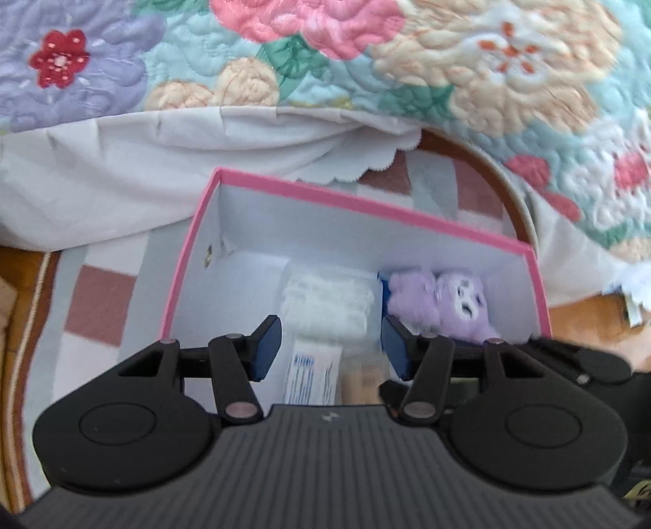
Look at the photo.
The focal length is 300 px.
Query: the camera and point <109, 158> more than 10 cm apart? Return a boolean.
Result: true
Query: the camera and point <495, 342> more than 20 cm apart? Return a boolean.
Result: false
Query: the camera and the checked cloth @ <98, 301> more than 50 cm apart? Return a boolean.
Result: false
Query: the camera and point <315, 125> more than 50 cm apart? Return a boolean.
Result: false
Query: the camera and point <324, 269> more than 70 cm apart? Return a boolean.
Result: false
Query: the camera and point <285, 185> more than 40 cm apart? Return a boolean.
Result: false
